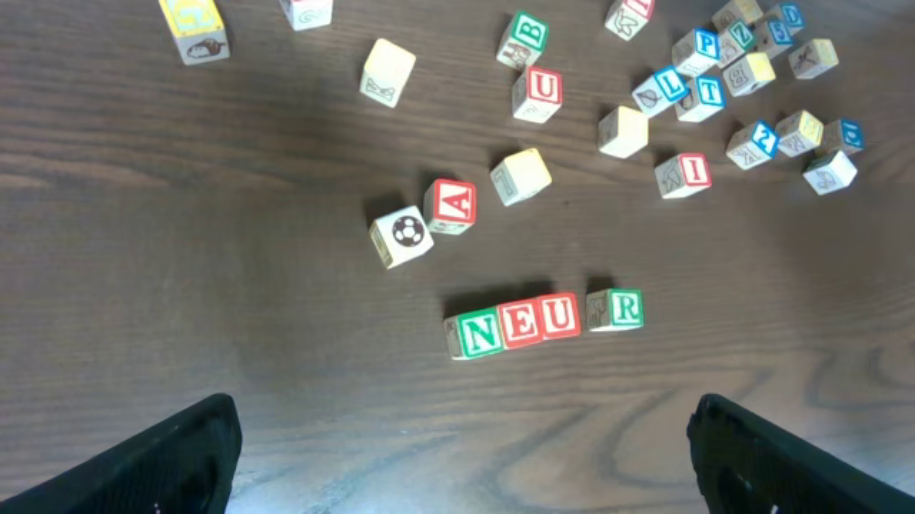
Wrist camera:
Report fingertip-to-white-faced cube at (x=701, y=104) range.
[A] 43.3cm [B] 70.2cm
=> [A] 43.3cm
If we only count the gripper's forward direction, how far is the yellow-faced cube at (x=624, y=126) from the fingertips?
[A] 15.4cm [B] 67.5cm [C] 141.3cm [D] 32.3cm
=> [D] 32.3cm
Is the target, the yellow-faced cube at (x=624, y=126), left or right of where the fingers are?
[A] left [B] right
=> [B] right
